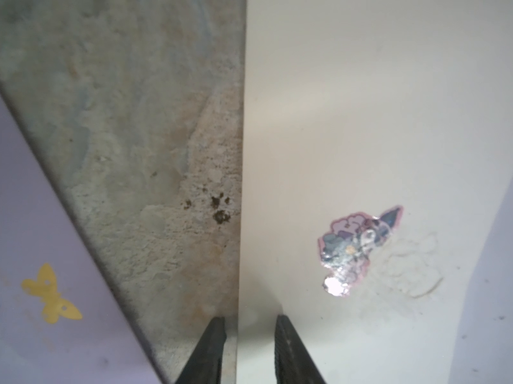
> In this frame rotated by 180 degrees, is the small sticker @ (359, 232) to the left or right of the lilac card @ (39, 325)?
left
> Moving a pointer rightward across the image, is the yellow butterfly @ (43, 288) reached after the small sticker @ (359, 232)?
no
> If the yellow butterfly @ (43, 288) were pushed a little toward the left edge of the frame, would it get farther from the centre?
yes
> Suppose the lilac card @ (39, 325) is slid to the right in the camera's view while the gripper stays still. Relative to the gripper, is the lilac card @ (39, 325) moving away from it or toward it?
toward it
